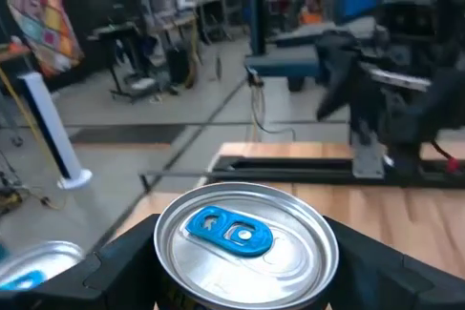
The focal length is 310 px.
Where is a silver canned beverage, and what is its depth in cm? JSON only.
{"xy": [32, 266], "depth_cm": 14.2}
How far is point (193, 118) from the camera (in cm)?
337.0
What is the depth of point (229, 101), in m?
3.590
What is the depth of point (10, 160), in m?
3.253
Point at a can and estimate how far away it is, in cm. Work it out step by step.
Pixel: (247, 243)
Edge pixels: (160, 263), (337, 263)
Span in pixels = 337 - 160 = 177 px
Actual span ~ 4.6 cm
Distance from the camera = focal length * actual span / span in pixels = 310 * 4.6 / 177 = 8.1 cm
